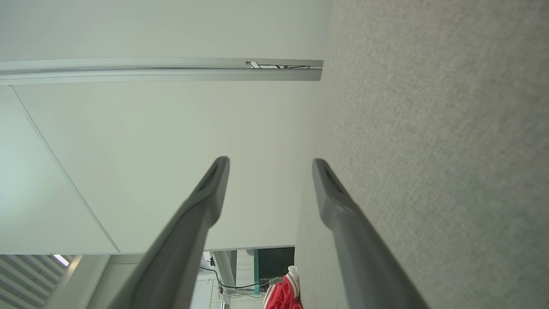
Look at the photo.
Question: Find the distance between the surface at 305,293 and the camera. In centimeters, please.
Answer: 48.3

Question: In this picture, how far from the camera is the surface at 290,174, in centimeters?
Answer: 91.3

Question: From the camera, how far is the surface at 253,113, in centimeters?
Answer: 73.7

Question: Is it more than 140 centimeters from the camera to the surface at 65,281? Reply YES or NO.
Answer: YES

